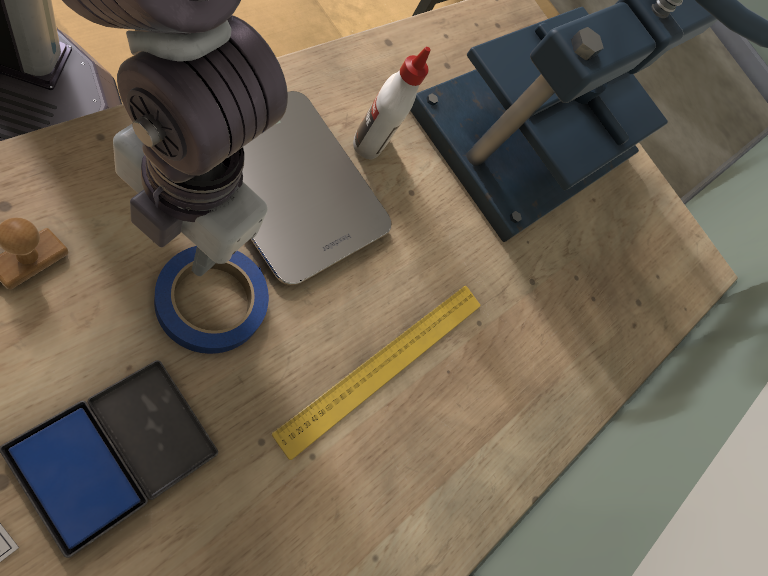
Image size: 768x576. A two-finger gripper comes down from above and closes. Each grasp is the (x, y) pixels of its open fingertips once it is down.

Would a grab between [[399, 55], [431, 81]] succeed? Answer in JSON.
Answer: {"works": true}

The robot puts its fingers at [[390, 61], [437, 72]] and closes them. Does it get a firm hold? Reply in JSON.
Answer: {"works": true}

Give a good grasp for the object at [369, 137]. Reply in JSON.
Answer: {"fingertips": [[392, 55], [434, 86]]}

